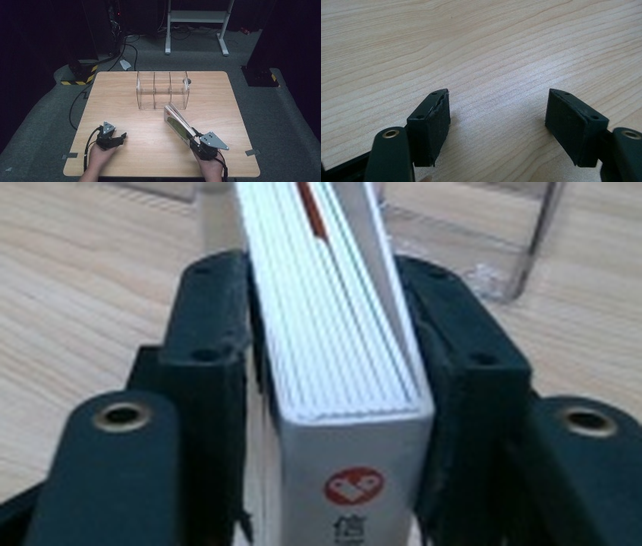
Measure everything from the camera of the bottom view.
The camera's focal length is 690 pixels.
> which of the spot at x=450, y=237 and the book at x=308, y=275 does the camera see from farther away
spot at x=450, y=237
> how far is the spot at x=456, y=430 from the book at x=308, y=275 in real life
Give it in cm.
3.2
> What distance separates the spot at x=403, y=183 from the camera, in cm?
37.1
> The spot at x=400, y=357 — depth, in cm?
8.8
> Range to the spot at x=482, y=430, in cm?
8.0
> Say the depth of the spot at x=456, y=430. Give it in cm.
8.0
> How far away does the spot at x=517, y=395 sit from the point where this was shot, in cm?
7.9
